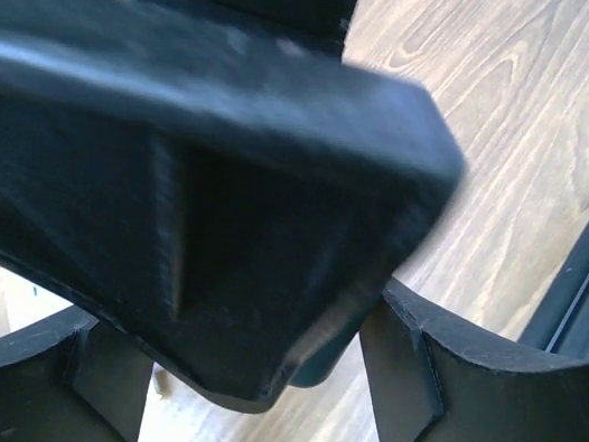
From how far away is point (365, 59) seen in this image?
1.249 ft

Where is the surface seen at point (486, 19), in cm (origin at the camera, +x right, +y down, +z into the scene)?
(17.7, -18.6, 40.8)

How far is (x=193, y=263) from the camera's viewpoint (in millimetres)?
63

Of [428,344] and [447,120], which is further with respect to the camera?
[447,120]

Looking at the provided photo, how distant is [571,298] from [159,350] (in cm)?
29.8

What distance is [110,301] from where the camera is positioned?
0.229 feet

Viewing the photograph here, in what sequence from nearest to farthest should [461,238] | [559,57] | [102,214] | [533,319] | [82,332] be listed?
[102,214] < [82,332] < [533,319] < [461,238] < [559,57]

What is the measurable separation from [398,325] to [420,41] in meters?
0.35

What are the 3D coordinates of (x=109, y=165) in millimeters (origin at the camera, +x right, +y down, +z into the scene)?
(-22, -7, 52)

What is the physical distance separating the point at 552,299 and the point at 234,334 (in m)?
0.28

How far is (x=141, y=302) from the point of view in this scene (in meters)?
0.07

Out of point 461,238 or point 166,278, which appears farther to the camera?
point 461,238

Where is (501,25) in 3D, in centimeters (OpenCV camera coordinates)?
(18.9, -17.9, 40.5)

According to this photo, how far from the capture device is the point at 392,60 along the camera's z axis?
381 mm

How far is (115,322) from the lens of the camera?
0.243 ft

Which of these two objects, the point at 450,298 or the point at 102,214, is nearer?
the point at 102,214

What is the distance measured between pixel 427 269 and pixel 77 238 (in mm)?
265

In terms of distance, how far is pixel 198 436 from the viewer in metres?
0.06

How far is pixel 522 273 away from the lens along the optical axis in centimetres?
29.6

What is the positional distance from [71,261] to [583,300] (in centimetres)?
32.1

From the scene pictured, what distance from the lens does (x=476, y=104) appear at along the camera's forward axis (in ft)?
1.19

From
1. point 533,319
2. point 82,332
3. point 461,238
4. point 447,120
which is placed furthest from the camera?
point 447,120
